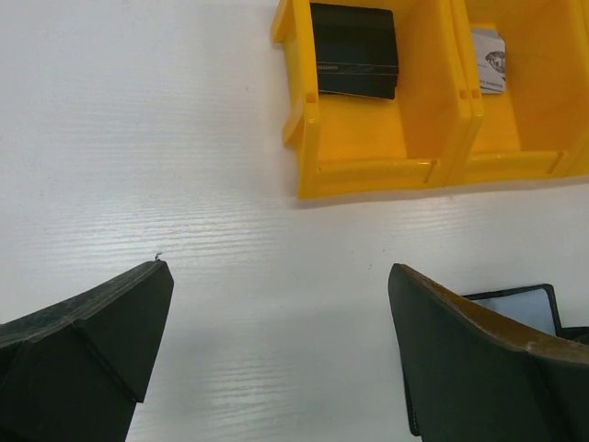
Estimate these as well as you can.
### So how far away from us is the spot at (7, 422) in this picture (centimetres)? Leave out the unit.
6.5

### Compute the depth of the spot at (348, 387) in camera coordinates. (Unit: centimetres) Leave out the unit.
30.7

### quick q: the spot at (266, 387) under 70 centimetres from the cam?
Yes

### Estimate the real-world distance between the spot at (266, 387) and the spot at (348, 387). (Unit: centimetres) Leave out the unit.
6.4

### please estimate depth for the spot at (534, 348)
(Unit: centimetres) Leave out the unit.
7.0

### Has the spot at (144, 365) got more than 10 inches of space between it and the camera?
No

